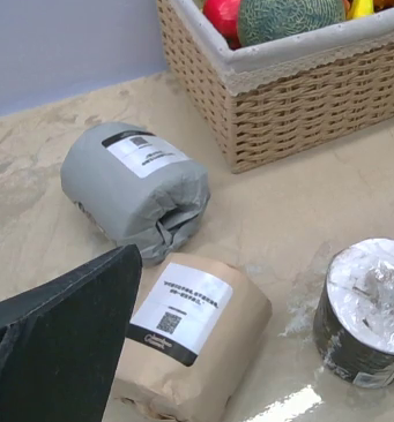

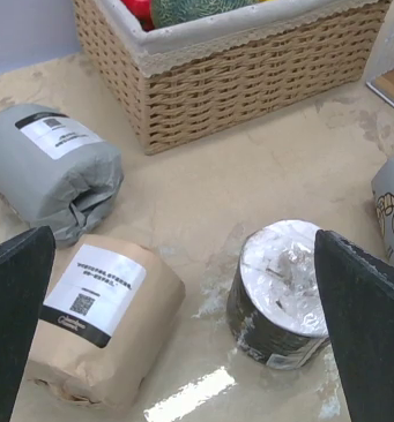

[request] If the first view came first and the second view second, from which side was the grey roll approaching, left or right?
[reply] Right.
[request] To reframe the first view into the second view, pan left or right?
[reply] Right.
